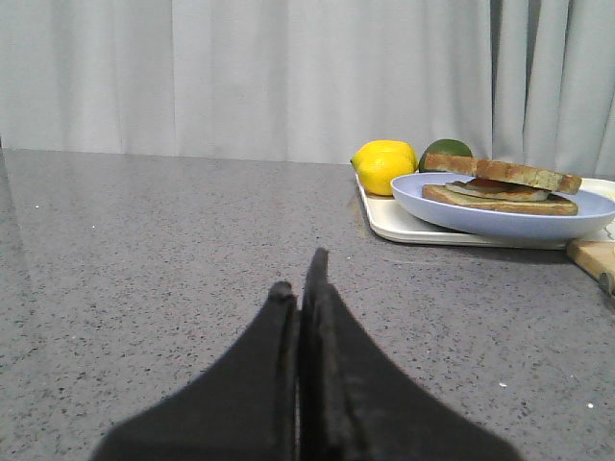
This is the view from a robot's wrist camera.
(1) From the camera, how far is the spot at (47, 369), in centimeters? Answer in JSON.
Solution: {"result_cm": 25.9}
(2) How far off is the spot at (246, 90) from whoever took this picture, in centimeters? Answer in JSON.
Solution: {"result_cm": 75.5}
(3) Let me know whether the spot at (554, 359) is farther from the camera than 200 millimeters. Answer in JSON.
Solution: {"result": true}
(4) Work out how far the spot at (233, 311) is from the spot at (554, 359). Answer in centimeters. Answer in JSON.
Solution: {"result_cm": 20.5}
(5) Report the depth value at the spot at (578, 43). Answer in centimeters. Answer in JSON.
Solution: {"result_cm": 74.1}
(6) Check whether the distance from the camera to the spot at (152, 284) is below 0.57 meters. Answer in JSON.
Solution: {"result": true}
